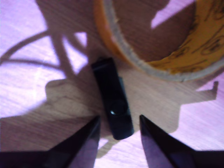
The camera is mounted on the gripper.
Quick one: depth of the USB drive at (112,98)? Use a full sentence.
The distance between the lens and the USB drive at (112,98) is 0.122m.
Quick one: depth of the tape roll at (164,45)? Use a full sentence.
The distance between the lens and the tape roll at (164,45) is 0.131m.
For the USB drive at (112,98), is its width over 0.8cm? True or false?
true
